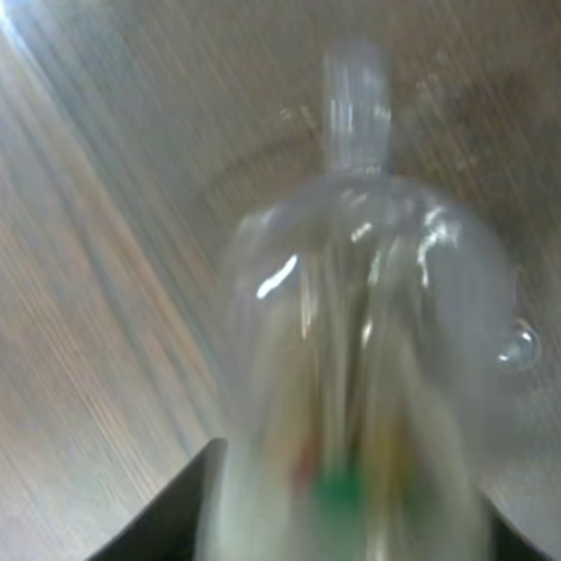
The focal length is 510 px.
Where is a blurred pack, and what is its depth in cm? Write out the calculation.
Pixel: (356, 343)
Opposite edges: (222, 296), (511, 322)
Apparent size = √((511 - 222)² + (322 - 296)²) = 290 px
Real size ≈ 7.6 cm
Depth = focal length · real size / apparent size = 510 · 7.6 / 290 = 13.4 cm
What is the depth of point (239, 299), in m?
0.14
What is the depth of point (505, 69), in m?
0.11
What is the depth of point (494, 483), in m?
0.14
